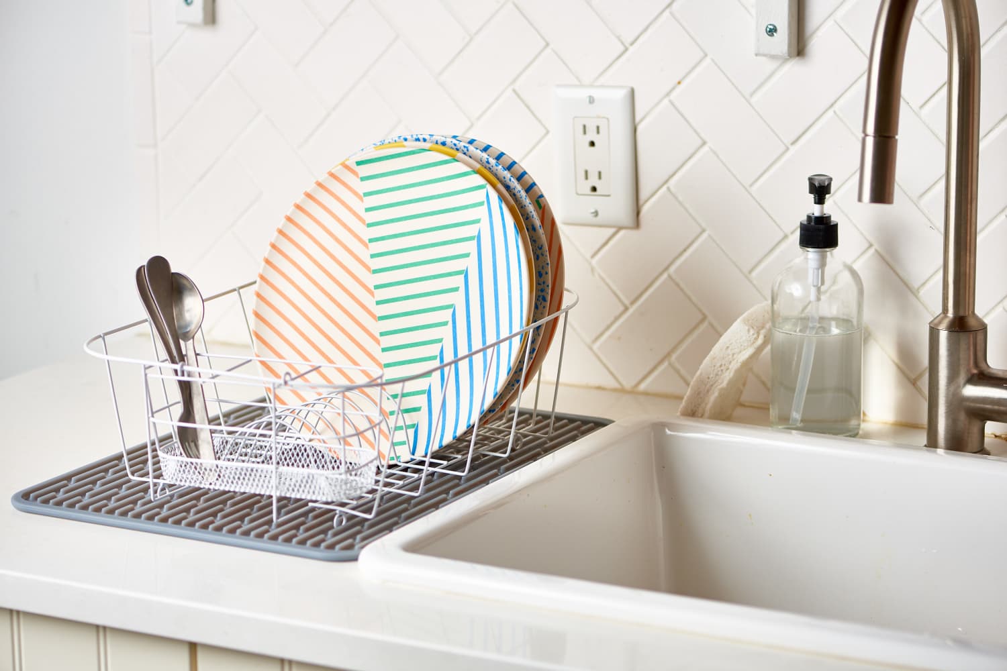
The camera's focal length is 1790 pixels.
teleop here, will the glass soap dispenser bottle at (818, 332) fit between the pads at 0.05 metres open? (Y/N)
N
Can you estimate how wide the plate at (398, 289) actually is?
0.23 metres
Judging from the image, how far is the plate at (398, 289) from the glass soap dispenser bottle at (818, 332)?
0.33 metres
